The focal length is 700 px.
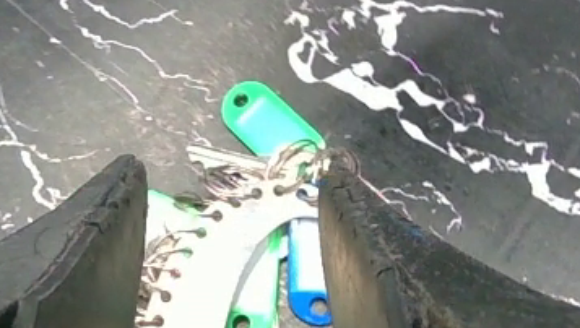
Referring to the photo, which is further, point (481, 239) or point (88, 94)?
point (88, 94)

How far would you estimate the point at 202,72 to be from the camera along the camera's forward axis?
0.287 metres

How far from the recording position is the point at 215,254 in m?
0.241

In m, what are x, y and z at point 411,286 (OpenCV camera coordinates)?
(0.014, 0.014, 0.082)

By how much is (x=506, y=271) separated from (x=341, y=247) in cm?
15.6

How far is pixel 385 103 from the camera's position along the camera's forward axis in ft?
0.921

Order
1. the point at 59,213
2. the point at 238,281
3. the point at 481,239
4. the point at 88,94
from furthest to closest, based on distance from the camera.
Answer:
the point at 88,94 > the point at 481,239 > the point at 238,281 > the point at 59,213

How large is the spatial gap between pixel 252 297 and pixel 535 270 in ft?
0.323

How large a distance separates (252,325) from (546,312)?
0.176 m

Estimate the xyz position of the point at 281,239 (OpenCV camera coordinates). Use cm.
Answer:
(-0.3, 2.6, 25.3)

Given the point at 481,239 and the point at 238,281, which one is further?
the point at 481,239

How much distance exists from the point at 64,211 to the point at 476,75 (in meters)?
0.211

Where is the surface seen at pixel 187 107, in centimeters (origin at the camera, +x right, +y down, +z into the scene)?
(-4.2, -2.3, 28.1)

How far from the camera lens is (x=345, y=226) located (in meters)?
0.109

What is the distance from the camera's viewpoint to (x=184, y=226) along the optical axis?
259 mm

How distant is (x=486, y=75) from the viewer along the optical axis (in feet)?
0.933

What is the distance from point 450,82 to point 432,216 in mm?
57

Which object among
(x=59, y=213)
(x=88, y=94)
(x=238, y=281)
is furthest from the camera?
(x=88, y=94)

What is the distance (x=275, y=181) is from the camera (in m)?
0.266

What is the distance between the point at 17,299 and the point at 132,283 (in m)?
0.057

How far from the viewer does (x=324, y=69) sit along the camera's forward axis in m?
0.287

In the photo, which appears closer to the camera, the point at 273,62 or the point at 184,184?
the point at 184,184

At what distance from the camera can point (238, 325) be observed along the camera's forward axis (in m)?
0.247
